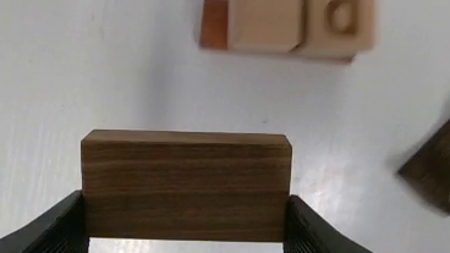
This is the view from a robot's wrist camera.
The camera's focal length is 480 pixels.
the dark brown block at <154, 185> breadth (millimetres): 31
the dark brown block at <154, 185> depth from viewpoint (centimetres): 13.8
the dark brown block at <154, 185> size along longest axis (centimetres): 5.9
